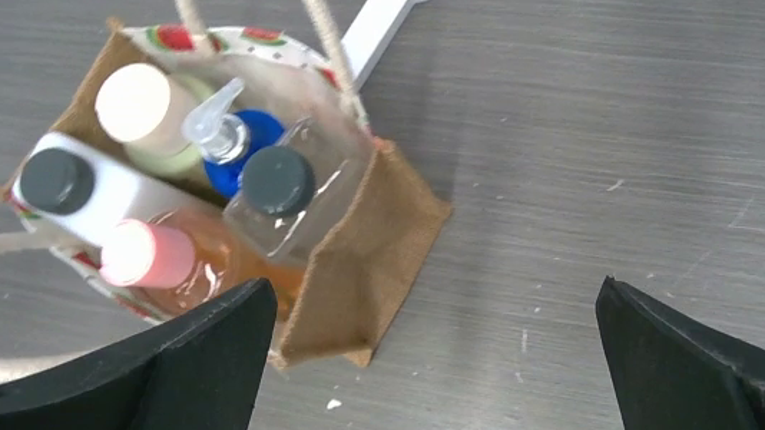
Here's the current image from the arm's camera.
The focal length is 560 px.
Input: if the hand moves 0.05 m straight ahead, does it still fall short of the black cap at (56, 181)
Output: Yep.
Input: The white cap at (142, 106): left or right of the hand?
Output: left
Input: Where is the black cap at (56, 181) left-right relative to the gripper fingers, and how far, in meters?
Output: 0.203 to the left
Input: To center the gripper on the pink cap at (142, 254), go left or right?
Output: left
Input: Q: lateral offset of the blue pump-top bottle at (228, 138) from the end effector's fingertips. Answer in meters.
Output: 0.113 to the left
